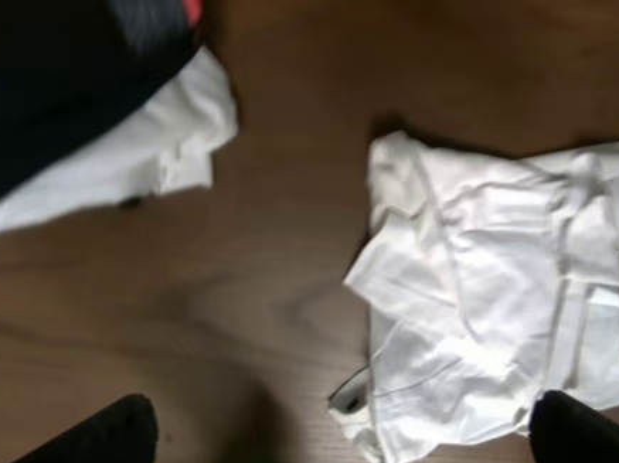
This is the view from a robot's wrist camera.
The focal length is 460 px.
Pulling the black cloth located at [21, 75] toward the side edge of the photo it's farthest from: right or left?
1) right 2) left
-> 1
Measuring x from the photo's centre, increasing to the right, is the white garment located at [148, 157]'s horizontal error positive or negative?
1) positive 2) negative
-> 2
